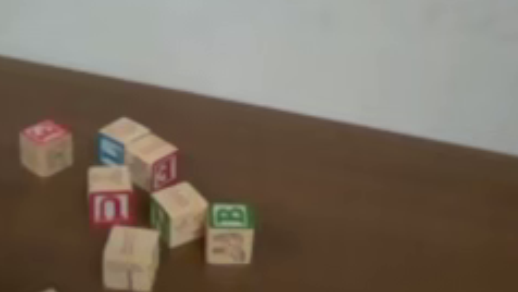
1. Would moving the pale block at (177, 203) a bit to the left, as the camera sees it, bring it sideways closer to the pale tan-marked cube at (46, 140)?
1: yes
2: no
1
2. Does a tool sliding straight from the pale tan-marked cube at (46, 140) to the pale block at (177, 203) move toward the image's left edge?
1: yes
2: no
2
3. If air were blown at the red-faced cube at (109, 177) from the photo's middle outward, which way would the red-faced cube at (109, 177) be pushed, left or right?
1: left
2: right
1
